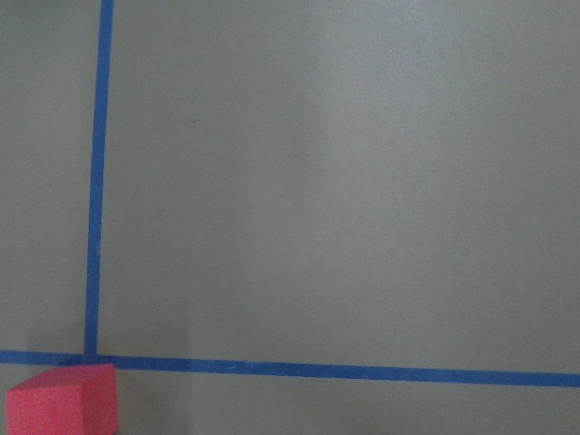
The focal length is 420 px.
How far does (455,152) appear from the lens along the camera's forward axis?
1.054 feet

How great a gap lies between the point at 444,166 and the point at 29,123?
32.7cm

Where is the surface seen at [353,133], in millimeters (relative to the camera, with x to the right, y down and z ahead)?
(49, -64, 324)

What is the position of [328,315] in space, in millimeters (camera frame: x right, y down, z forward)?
(29, 76, 317)

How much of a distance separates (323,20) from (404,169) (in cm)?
13.4

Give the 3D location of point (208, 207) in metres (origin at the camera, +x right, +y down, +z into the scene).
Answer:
(-0.063, -0.006, 0.323)

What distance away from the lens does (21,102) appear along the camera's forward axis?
13.00 inches

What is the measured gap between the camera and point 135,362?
0.32m

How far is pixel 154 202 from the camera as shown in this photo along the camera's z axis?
324 mm

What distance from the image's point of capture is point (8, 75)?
13.06 inches

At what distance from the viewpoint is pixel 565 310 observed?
0.31 meters

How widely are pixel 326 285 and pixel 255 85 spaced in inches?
6.51

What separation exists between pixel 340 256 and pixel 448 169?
107 millimetres

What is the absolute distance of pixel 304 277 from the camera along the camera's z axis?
31.9 cm

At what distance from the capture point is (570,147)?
319 mm

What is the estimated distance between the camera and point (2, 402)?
1.047ft

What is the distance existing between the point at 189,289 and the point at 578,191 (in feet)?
1.00

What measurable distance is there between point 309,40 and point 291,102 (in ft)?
0.17
